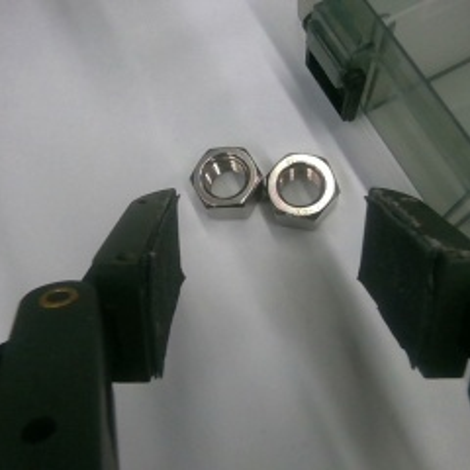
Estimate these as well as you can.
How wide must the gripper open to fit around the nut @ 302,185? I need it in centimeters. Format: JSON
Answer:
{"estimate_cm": 2.1}
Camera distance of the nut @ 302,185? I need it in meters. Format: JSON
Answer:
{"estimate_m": 0.141}
